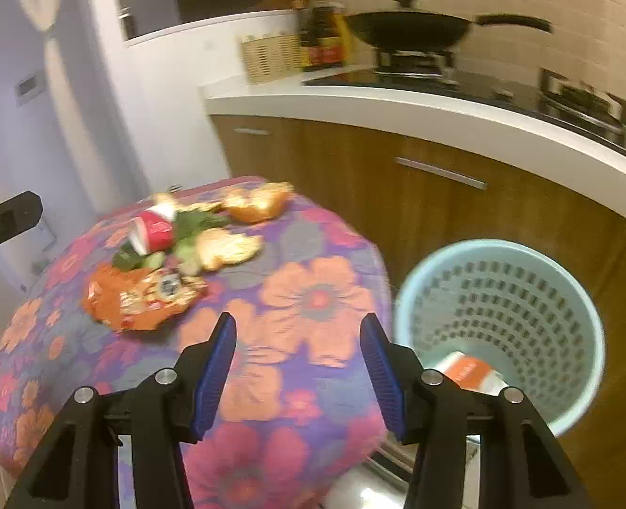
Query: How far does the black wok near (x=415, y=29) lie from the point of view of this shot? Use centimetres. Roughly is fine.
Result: around 43 centimetres
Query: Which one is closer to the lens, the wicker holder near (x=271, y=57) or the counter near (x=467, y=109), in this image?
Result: the counter
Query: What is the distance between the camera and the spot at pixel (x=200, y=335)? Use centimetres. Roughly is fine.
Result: around 24 centimetres
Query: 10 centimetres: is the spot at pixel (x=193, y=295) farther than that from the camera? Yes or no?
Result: yes
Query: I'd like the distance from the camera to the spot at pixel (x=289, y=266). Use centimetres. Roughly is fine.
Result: around 29 centimetres
